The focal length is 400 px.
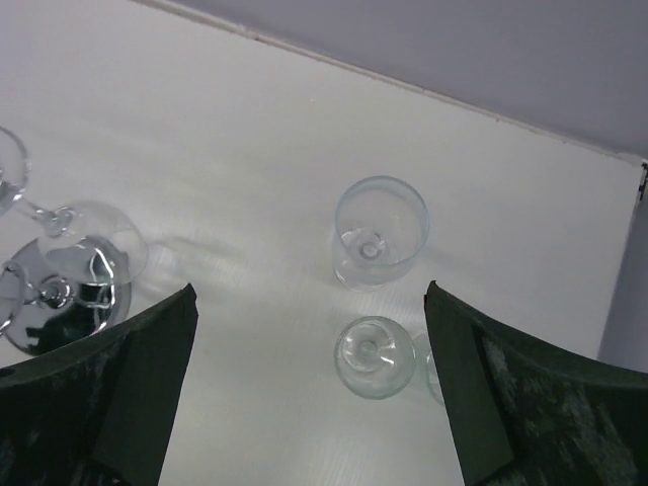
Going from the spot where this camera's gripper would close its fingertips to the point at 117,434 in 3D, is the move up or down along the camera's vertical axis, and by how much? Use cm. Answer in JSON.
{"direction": "down", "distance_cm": 2.5}

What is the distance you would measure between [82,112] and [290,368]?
409 millimetres

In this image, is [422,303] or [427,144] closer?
[422,303]

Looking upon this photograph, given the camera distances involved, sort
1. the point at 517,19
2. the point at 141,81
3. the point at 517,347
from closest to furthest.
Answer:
1. the point at 517,347
2. the point at 517,19
3. the point at 141,81

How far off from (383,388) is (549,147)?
1.136 feet

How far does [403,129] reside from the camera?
0.484m

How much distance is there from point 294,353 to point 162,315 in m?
0.337

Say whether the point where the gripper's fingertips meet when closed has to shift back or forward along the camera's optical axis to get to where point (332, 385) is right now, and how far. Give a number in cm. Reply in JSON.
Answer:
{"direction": "forward", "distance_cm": 28.3}

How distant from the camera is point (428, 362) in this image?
0.434 m

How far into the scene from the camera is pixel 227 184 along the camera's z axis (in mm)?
476

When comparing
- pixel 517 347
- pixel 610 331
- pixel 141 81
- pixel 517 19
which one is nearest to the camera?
pixel 517 347

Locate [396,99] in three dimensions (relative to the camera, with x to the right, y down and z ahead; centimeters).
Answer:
(8.6, -18.0, 49.1)

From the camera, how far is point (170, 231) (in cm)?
46.7

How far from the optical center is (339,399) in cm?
42.9

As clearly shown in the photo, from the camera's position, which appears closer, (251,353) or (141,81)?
(251,353)

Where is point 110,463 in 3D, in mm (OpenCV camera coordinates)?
(-49, 49, 89)

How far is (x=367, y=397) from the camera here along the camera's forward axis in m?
0.429

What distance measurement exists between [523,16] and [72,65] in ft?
1.743

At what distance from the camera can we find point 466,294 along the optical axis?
0.447 metres

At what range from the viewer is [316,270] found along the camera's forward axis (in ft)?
1.493

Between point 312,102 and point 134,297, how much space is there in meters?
0.314

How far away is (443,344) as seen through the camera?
0.126 m

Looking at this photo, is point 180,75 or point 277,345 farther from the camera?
point 180,75

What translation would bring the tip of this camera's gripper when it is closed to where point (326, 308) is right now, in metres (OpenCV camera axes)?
(0.006, 0.051, 0.298)

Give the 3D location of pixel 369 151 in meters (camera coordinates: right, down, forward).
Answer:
(0.051, -0.113, 0.480)

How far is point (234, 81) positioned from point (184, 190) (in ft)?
0.504

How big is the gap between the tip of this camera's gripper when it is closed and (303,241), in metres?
0.314
